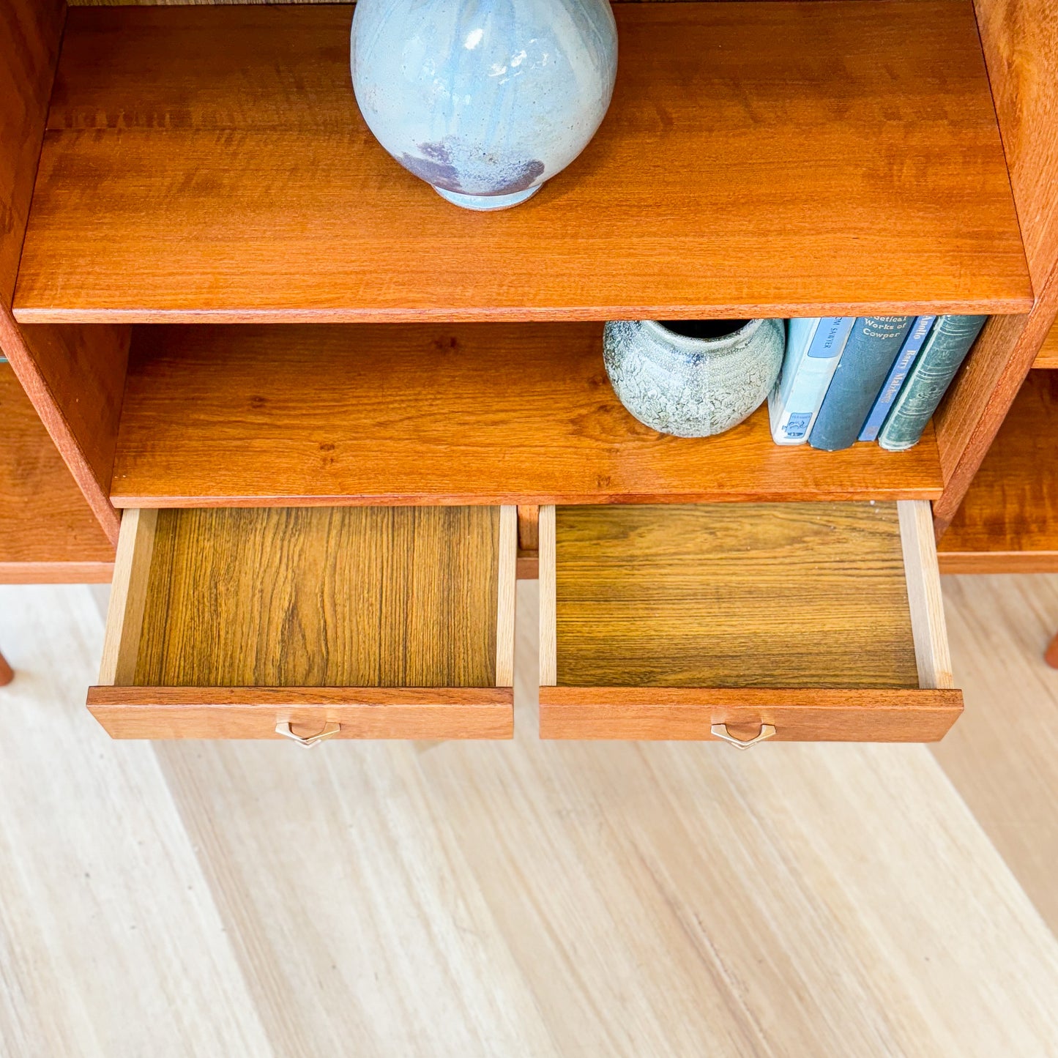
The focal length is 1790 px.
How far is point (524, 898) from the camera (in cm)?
164.1
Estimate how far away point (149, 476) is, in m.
1.44
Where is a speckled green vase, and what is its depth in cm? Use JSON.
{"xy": [694, 370], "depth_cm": 137.0}
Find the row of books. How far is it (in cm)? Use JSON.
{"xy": [865, 379], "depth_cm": 137.9}
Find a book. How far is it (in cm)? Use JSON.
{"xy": [929, 380], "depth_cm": 138.2}
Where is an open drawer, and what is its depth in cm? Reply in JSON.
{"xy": [310, 624], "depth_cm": 146.9}
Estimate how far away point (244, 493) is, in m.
1.44
